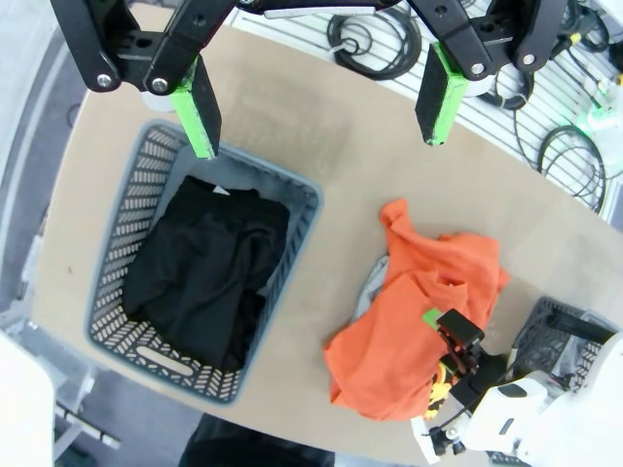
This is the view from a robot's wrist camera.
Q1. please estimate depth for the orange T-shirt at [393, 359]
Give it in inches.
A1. 18.1

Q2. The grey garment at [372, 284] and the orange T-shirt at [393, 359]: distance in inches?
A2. 4.4

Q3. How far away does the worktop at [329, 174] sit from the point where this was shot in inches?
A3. 19.7

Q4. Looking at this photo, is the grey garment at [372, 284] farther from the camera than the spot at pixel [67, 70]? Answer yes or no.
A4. No.

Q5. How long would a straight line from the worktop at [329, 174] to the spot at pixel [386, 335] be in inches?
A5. 9.4

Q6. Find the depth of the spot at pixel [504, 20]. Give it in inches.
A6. 3.2

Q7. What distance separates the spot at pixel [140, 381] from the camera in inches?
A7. 20.3

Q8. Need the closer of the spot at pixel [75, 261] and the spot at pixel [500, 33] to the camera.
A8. spot at pixel [500, 33]

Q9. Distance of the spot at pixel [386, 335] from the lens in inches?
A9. 18.1

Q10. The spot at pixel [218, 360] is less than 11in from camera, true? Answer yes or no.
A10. No.

